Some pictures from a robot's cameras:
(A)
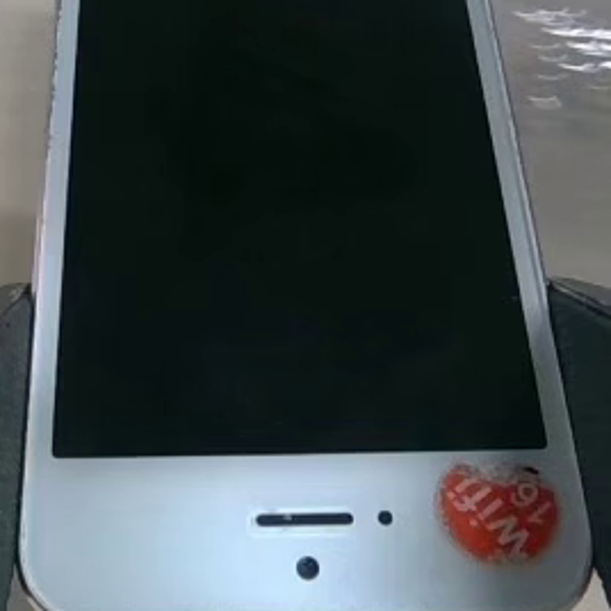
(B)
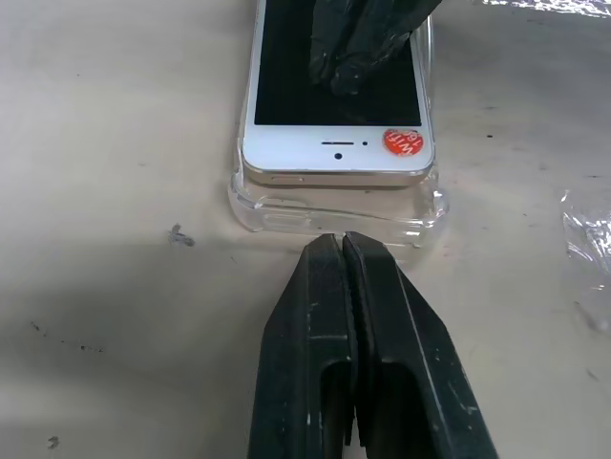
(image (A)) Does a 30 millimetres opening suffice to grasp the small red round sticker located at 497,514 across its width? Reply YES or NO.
YES
